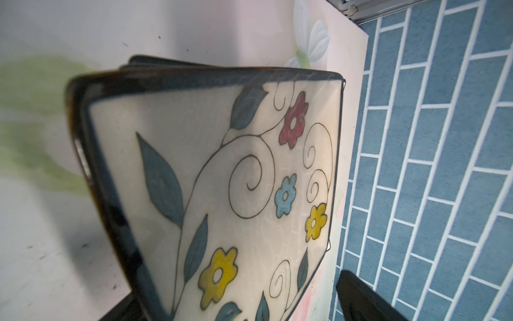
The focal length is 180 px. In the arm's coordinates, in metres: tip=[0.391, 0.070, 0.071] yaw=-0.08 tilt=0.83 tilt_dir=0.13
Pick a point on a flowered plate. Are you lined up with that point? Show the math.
Flowered plate: pixel (250, 180)
Where the gripper would land, going straight down: (221, 258)
Offset right in the image ≈ 0.030 m
Offset up in the image ≈ 0.037 m
Image right, in the arm's axes = (cos(yaw), sin(yaw)) = (cos(-0.08), sin(-0.08)) = (0.997, -0.080)
Image up, in the arm's axes = (-sin(yaw), cos(yaw)) = (0.080, 0.997)
Move = offset right × image right + offset up × image up = 0.030 × (0.997, -0.080) + 0.037 × (0.080, 0.997) = (0.033, 0.034) m
Target = tip + move = (0.391, 0.070) + (0.033, 0.034) = (0.424, 0.104) m
Length of the move = √(0.033² + 0.034²) = 0.047 m
Lined up (within 0.02 m)? 0.047 ≥ 0.02, so no
